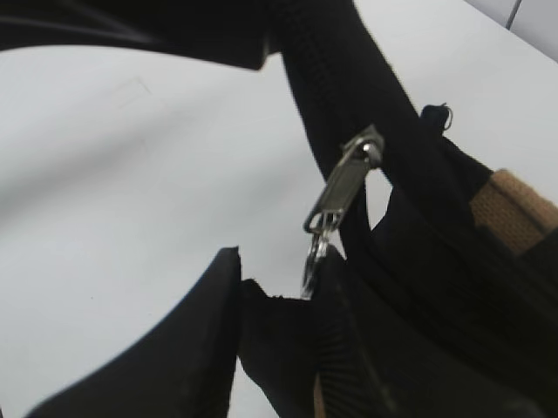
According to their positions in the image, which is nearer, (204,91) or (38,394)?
(38,394)

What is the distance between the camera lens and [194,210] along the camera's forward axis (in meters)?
0.378

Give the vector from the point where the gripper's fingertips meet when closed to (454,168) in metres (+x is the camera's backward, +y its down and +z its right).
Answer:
(-0.036, -0.034, 0.065)

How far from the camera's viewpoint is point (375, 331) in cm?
7.8

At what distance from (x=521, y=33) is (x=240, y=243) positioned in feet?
1.161

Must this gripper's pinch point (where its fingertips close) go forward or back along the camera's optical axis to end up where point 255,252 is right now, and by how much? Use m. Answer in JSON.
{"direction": "forward", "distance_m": 0.230}

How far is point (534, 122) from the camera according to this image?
0.376 metres

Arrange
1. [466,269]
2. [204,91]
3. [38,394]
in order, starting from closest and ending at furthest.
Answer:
[466,269] → [38,394] → [204,91]

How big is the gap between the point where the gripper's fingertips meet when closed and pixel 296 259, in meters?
0.225

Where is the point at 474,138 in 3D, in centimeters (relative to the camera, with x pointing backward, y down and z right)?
(-37.6, -4.8, 16.9)

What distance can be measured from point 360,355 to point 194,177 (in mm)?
340

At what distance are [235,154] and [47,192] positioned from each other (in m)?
0.182

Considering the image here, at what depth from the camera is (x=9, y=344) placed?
0.342m

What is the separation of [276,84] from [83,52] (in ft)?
0.773

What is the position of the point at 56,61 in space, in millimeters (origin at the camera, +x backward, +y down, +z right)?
(-493, -151, -257)

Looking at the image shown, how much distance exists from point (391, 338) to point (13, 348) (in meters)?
0.365

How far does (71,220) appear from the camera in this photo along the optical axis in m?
0.390

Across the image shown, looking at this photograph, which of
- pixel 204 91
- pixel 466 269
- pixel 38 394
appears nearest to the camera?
pixel 466 269

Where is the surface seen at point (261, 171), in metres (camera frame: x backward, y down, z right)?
(-0.388, -0.020, -0.018)

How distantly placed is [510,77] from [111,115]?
15.44 inches

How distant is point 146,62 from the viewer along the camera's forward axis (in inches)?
18.64

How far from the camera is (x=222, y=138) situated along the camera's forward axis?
41.1cm

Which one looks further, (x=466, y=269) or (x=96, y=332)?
(x=96, y=332)

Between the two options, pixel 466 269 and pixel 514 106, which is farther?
pixel 514 106

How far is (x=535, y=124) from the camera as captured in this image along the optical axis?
14.76 inches

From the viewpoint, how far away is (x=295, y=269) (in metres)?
0.340

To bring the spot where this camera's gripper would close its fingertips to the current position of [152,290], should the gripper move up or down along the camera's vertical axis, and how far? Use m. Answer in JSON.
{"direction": "down", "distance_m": 0.053}
